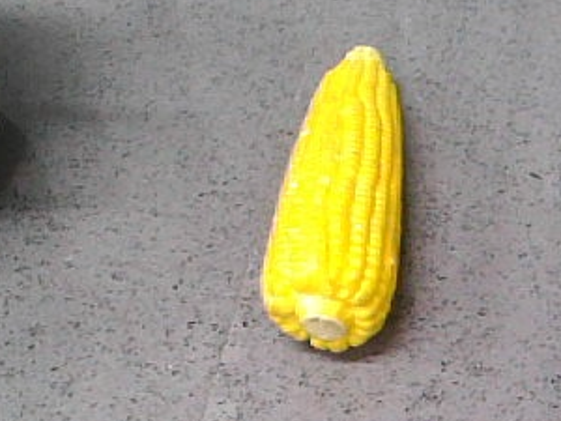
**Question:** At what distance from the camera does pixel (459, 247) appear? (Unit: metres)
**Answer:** 0.398

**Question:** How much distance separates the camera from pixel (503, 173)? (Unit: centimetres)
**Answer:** 43.0

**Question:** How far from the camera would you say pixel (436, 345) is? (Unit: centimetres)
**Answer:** 36.0

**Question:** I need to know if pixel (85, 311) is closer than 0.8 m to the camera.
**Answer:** Yes

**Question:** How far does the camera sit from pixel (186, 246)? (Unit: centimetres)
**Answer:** 41.8

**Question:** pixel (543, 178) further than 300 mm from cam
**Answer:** Yes

